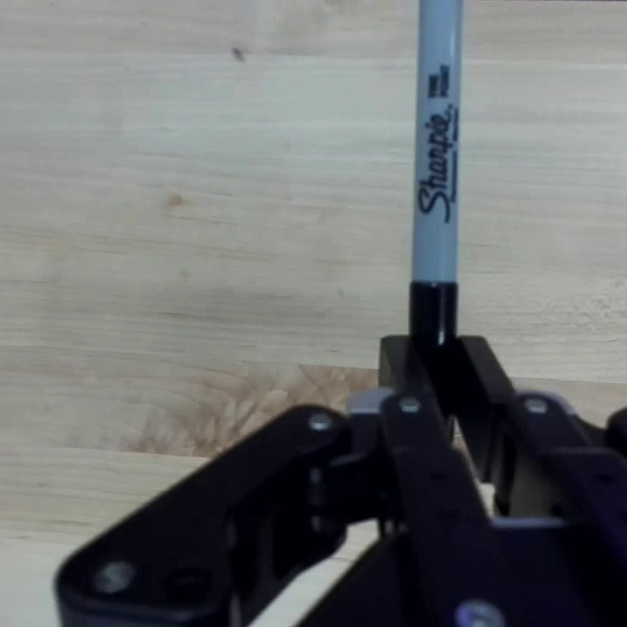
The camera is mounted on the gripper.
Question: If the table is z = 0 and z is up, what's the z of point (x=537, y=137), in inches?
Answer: 0

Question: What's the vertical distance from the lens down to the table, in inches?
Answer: 10

